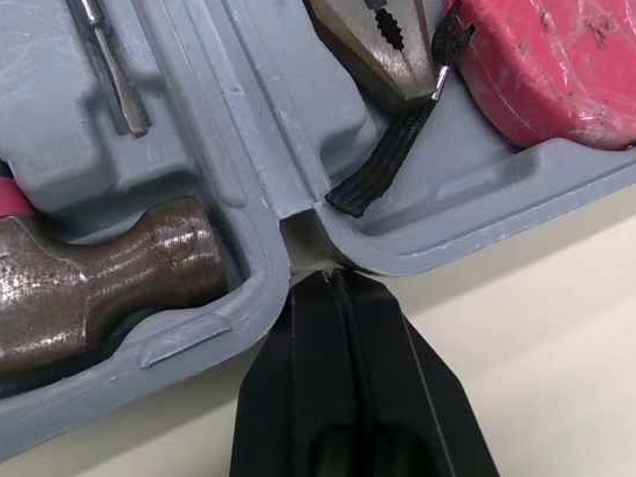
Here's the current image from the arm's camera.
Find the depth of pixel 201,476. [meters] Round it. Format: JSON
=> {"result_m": 0.09}
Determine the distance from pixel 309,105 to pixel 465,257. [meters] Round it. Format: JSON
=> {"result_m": 0.05}
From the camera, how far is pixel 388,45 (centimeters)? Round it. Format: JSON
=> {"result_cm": 10}
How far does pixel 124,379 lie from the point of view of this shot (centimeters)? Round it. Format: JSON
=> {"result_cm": 7}
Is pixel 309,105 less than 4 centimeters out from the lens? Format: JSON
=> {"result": false}
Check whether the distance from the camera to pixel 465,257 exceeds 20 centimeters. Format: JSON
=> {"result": false}
